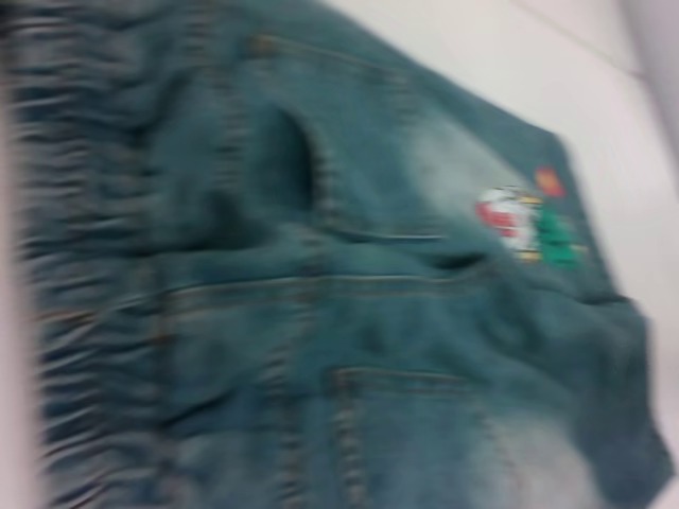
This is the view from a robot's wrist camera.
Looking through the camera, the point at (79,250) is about 9 in away.
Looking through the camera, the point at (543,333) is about 17 in away.
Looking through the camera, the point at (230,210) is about 11 in away.
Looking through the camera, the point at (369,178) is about 14 in away.
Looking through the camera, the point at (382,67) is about 16 in away.
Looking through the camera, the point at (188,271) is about 10 in away.
